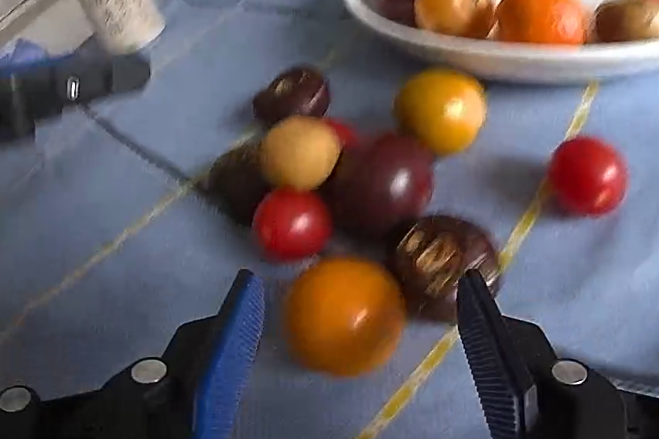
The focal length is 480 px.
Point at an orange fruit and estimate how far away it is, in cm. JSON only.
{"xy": [344, 316], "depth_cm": 13.1}
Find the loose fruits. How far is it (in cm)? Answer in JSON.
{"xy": [360, 175], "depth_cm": 17.1}
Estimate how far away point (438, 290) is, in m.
0.145
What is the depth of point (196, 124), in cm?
28.4
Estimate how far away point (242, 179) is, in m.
0.203
